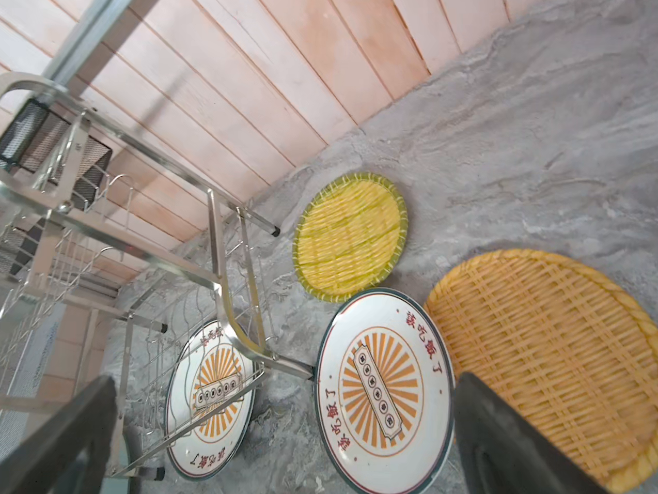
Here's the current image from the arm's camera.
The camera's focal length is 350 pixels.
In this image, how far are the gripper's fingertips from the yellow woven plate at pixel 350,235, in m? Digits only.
0.415
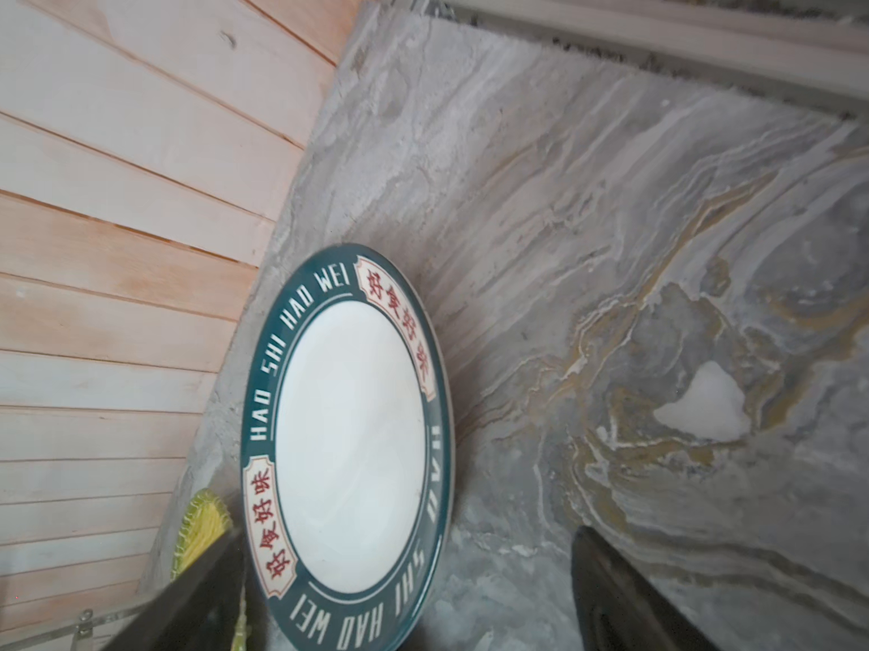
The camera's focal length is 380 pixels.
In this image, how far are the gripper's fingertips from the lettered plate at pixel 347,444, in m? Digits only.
0.146
